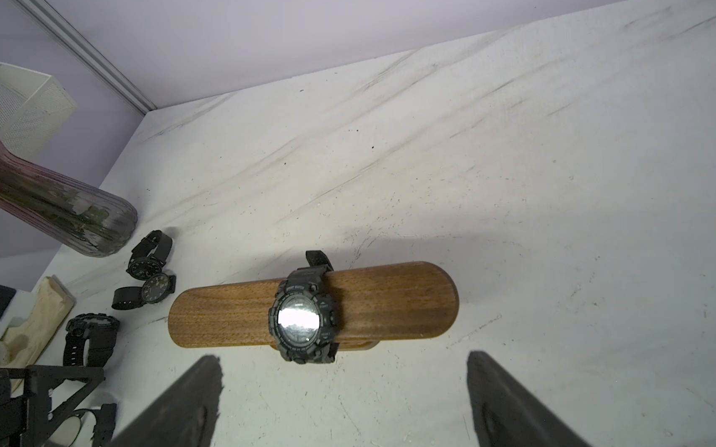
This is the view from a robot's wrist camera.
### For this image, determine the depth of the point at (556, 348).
approx. 23.7 cm

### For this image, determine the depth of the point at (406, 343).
approx. 27.0 cm

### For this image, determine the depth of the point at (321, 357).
approx. 20.0 cm

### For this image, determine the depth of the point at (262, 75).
approx. 57.0 cm

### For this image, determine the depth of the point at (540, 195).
approx. 29.3 cm

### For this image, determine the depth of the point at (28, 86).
approx. 43.1 cm

